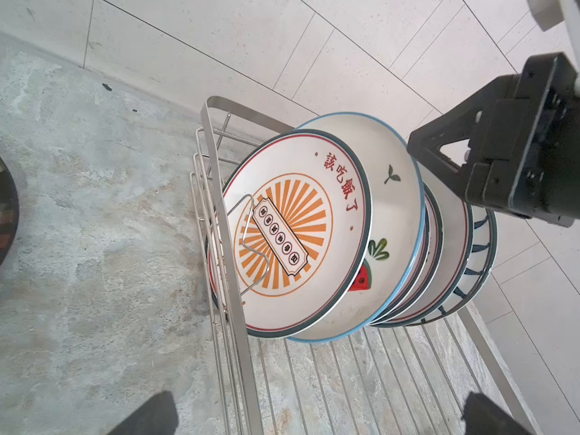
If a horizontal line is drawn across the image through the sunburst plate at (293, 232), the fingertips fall below it.
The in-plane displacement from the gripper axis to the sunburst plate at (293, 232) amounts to 1.9 centimetres left and 3.4 centimetres down.
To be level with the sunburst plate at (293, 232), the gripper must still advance 18.6 centimetres.
